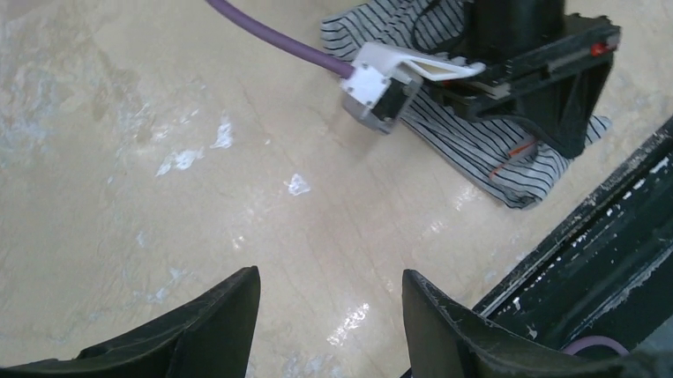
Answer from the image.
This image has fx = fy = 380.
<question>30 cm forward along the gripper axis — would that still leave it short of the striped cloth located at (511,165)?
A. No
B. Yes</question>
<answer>A</answer>
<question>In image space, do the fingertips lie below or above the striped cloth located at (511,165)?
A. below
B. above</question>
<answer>A</answer>
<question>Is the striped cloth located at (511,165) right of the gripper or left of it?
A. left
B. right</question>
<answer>B</answer>
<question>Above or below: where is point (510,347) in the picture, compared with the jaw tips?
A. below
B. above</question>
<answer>A</answer>
